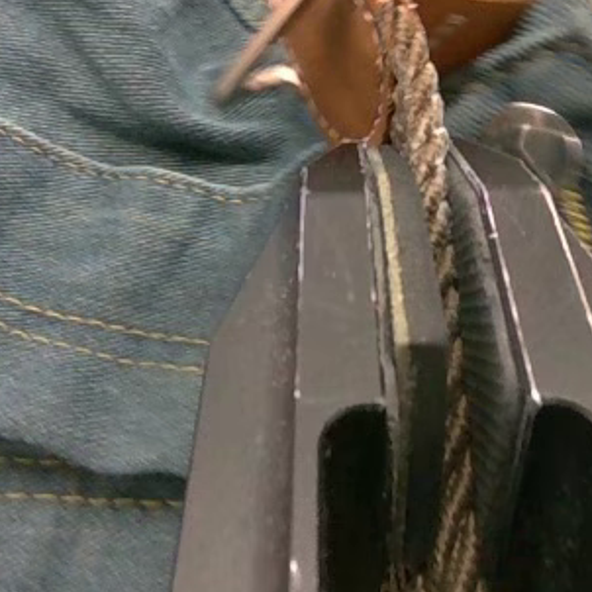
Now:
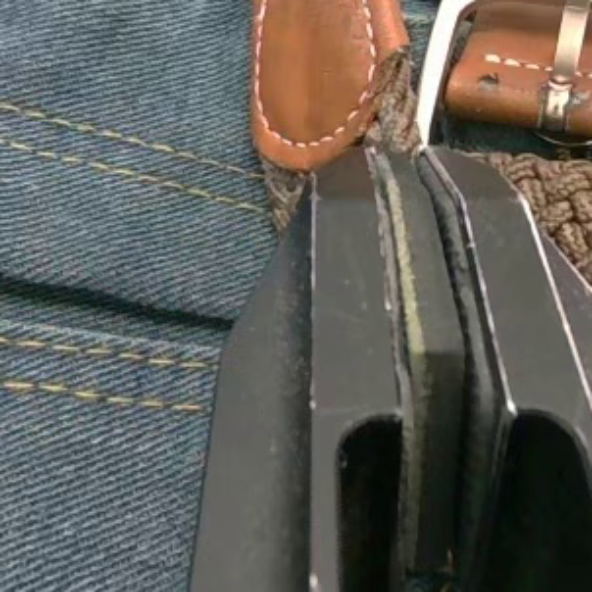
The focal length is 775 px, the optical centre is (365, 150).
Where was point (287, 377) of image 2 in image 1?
on the gripper
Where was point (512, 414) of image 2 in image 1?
on the gripper
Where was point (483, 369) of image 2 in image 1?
on the gripper
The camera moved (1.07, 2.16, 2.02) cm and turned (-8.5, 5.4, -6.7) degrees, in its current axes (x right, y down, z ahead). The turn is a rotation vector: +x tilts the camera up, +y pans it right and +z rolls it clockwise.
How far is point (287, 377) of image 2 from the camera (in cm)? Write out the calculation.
Same point in image 1: it moves with the camera, so can't triangulate
Estimated depth ≈ 5.9 cm
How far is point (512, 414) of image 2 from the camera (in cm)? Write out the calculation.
Same point in image 1: it moves with the camera, so can't triangulate
Estimated depth ≈ 5.7 cm
